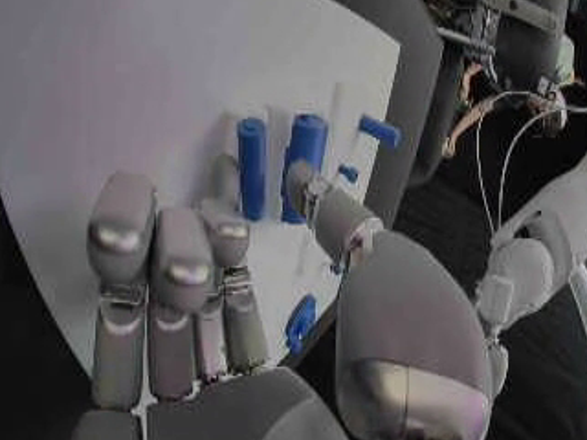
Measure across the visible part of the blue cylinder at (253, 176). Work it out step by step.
True size ≈ 5.3 cm
Endpoints: (250, 118), (256, 218)
Apparent size = √((256 - 250)² + (218 - 118)²) = 100 px
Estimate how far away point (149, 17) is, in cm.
7.8
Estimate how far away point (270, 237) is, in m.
0.205
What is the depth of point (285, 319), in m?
0.311
